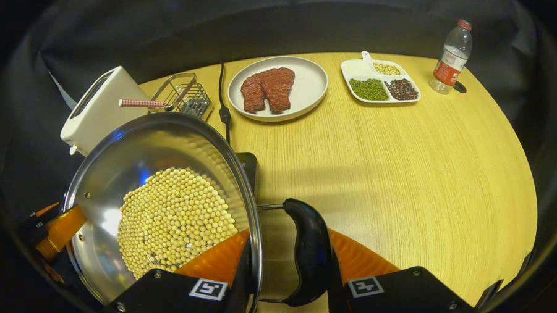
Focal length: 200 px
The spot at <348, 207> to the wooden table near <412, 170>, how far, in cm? 12.7 cm
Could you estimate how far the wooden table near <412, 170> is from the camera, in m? 0.262 m
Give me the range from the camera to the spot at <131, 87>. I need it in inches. 13.3 in
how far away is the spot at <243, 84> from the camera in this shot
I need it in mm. 395 mm
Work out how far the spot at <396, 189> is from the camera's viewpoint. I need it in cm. 25.2 cm
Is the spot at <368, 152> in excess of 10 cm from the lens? yes
